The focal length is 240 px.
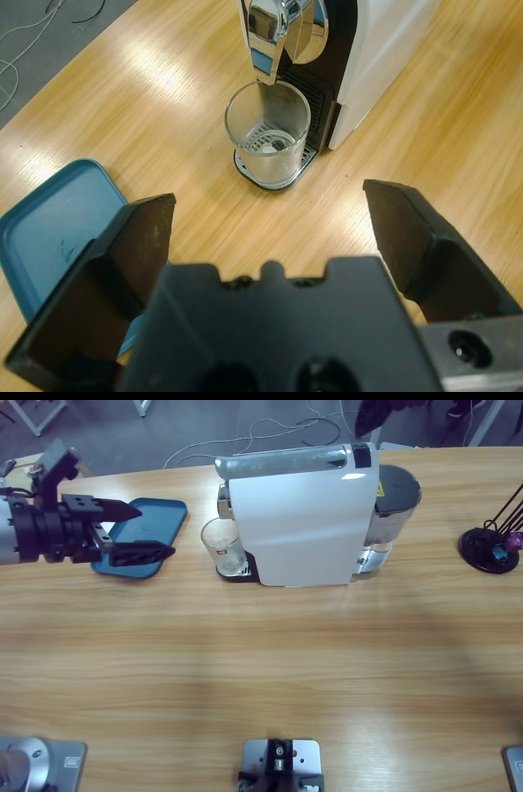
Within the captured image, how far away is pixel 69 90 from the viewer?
0.357m

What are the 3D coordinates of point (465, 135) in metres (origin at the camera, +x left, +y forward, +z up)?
(-0.249, 0.301, 0.096)

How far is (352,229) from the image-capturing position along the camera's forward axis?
28.3cm

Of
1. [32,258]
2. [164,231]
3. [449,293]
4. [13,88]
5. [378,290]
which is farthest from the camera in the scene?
[13,88]

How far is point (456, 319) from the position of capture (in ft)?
0.227

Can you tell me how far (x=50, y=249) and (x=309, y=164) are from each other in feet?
1.111

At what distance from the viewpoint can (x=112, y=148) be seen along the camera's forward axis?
330mm

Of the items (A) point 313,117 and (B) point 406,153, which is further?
(B) point 406,153

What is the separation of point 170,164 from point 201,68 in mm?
154

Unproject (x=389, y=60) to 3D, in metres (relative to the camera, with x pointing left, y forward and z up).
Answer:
(-0.113, 0.222, 0.139)

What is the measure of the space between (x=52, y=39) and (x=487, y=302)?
7.153 ft

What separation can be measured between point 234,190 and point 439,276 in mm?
253

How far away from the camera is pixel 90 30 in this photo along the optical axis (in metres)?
1.388

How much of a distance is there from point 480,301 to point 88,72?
503mm

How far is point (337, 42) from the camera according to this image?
15.0 cm

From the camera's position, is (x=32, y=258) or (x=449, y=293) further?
(x=32, y=258)

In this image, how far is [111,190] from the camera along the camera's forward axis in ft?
1.028

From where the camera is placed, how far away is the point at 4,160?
33.5 cm

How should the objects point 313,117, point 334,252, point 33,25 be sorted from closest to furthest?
point 313,117 < point 334,252 < point 33,25

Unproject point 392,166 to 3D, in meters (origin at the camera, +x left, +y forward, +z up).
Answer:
(-0.154, 0.298, 0.056)

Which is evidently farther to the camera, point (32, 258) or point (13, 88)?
point (13, 88)

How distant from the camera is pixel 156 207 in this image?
10.1 cm

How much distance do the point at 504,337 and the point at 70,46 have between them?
2.037 metres
